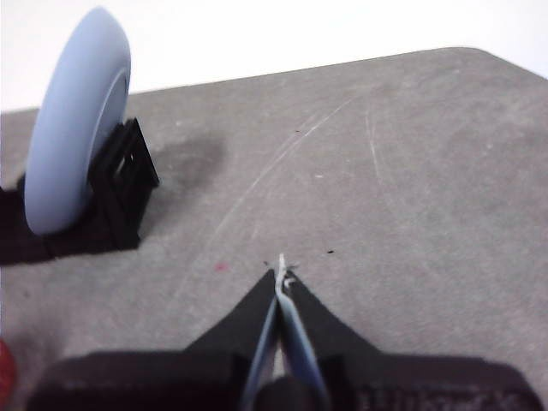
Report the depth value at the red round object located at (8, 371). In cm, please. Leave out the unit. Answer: 23.9
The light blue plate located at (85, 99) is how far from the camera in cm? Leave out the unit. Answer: 26.6
